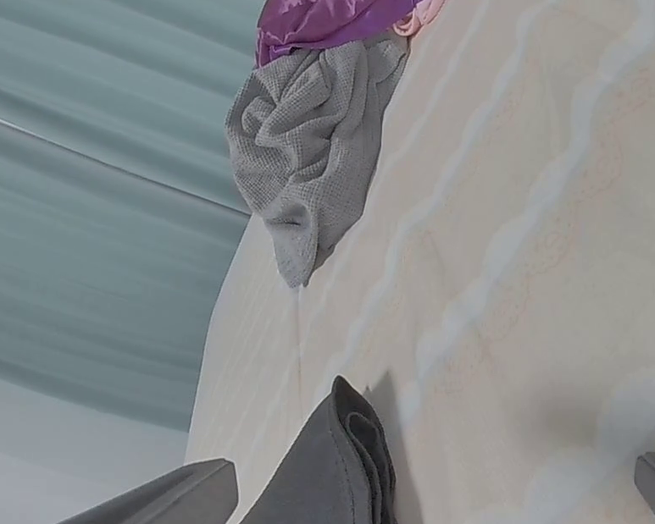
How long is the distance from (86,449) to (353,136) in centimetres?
268.7

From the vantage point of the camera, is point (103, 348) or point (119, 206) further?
point (103, 348)

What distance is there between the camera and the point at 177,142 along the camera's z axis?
5.355 ft

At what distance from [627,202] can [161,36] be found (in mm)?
1643

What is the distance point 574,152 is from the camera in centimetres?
12.6

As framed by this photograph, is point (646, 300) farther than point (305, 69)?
No

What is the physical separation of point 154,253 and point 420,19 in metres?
1.795

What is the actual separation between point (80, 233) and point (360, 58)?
6.055 feet

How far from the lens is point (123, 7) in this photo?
1.331 metres

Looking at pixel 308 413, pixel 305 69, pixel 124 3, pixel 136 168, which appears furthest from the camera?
pixel 136 168

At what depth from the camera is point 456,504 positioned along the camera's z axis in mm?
130

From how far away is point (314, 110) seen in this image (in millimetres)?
350

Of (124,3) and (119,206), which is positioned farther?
(119,206)

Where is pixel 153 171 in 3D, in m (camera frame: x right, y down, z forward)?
(-0.688, -0.346, 1.697)

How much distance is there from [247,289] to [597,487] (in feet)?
2.657

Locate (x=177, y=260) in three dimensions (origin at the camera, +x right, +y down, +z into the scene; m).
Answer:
(-0.663, -0.005, 1.942)

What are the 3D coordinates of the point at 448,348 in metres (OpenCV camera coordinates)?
(0.046, 0.034, 0.163)

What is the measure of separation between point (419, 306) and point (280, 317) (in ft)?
0.969

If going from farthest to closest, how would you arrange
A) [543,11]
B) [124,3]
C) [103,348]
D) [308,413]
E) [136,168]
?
[103,348]
[136,168]
[124,3]
[308,413]
[543,11]

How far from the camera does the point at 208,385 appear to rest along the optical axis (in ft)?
3.248

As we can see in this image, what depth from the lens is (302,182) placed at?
337 millimetres

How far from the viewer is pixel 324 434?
7.73 inches

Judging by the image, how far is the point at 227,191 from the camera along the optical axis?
5.740 ft
